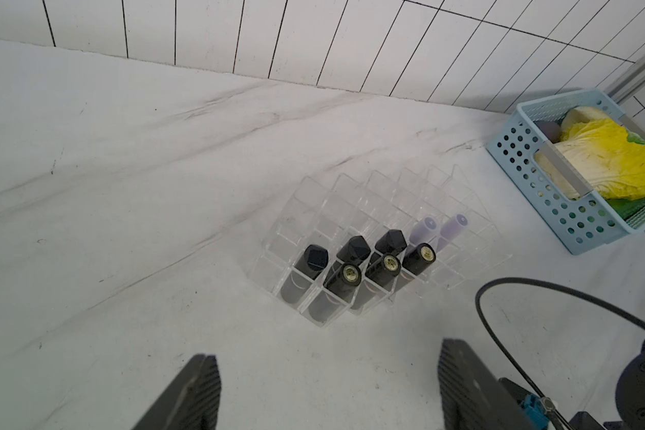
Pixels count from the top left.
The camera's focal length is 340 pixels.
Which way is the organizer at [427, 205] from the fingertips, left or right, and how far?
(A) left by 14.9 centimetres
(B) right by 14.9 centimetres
B

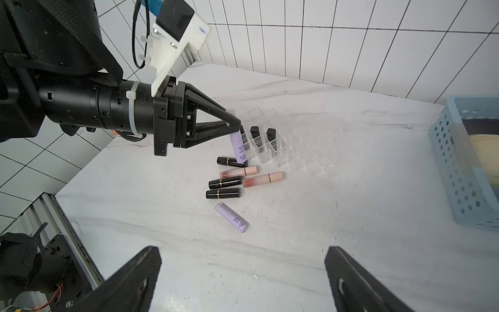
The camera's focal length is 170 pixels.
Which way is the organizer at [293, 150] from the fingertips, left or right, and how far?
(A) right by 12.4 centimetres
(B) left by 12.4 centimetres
A

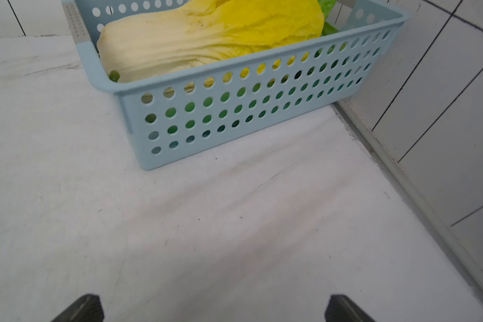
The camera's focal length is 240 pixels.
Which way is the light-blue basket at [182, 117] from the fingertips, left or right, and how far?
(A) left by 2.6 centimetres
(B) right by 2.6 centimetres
A

